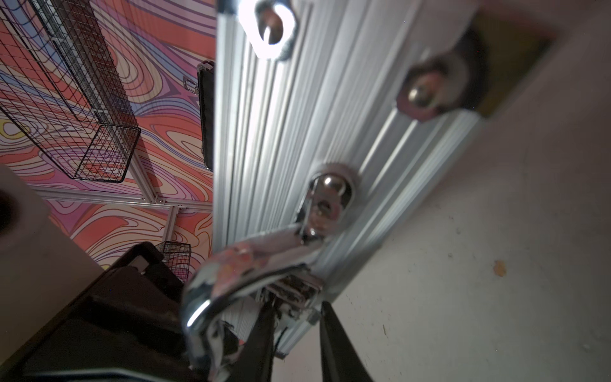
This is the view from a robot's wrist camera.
In camera coordinates, point [482, 360] has a depth of 11.8 cm.
The z-distance from the camera to point [202, 156] is 71.0 cm.
The depth of point [107, 195] is 83.9 cm.
